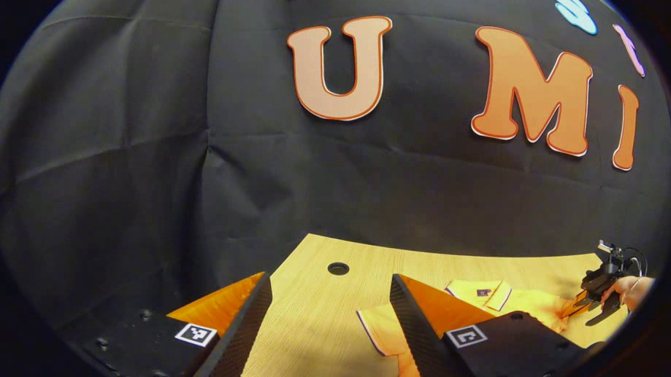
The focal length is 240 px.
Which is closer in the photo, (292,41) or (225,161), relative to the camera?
(292,41)

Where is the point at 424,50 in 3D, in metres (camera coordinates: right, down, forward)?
(0.215, -0.371, 0.436)

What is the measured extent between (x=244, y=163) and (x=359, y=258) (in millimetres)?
463

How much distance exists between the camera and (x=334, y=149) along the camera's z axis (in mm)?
632

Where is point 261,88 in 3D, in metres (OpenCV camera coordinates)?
(-0.218, -0.330, 0.600)

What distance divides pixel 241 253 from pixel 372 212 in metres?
0.474

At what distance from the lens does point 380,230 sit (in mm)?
670

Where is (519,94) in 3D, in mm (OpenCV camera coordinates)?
(427, -240, 371)

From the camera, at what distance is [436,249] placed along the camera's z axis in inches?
25.04

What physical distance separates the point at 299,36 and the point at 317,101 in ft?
0.804

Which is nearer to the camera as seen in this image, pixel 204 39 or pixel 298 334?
pixel 298 334

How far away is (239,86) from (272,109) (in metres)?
0.135

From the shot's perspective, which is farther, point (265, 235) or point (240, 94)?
point (265, 235)

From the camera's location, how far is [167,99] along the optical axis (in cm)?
45.5

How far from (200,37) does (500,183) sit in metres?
0.967

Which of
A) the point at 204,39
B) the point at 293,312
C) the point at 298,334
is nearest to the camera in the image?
the point at 298,334

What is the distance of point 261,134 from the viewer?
25.36 inches

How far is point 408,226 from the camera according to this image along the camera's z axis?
638 mm

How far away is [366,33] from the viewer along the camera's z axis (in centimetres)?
47.0

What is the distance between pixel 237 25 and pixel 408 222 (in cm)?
86.6

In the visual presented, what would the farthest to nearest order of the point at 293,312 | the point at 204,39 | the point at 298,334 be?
the point at 204,39 > the point at 293,312 > the point at 298,334

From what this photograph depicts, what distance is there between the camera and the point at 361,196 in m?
0.651

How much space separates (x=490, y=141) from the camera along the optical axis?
1.511 feet
